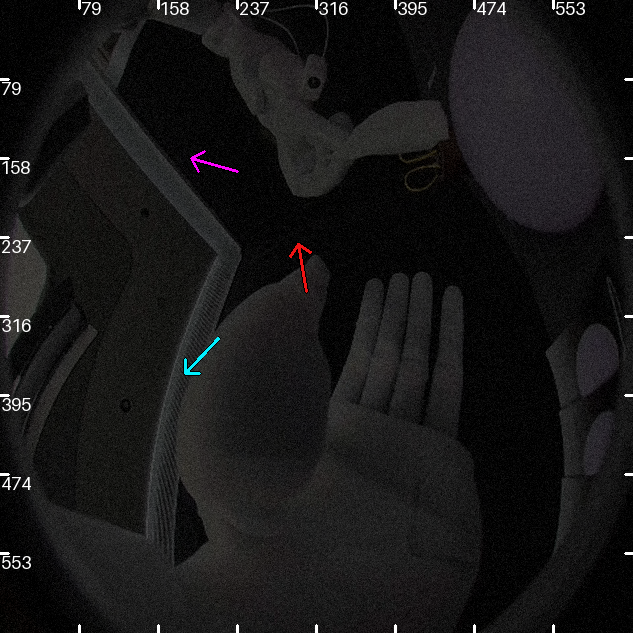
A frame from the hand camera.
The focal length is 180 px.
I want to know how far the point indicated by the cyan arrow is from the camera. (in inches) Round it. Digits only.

43

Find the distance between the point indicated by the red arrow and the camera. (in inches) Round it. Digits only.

45

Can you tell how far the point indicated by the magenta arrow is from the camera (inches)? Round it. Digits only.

40

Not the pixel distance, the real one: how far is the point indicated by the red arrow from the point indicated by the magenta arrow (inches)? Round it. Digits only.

44

